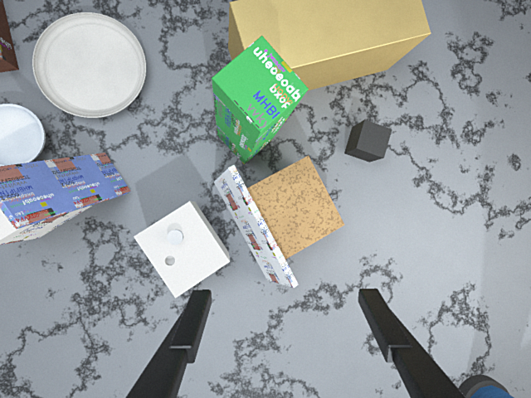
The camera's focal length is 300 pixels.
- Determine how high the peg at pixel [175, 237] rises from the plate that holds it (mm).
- approx. 8 mm
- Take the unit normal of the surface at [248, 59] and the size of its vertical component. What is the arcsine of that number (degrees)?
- approx. 90°
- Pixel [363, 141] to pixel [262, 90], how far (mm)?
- approx. 230 mm
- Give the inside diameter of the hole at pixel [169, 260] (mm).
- approx. 12 mm
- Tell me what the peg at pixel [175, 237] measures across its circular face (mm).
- approx. 18 mm
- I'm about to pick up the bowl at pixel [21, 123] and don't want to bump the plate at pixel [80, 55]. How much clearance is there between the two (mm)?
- approx. 26 mm
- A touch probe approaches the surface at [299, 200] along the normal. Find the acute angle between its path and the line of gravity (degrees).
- approx. 0°
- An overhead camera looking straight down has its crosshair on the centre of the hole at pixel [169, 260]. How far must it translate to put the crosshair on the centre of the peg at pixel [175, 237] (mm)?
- approx. 30 mm
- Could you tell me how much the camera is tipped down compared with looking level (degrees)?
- approx. 82°
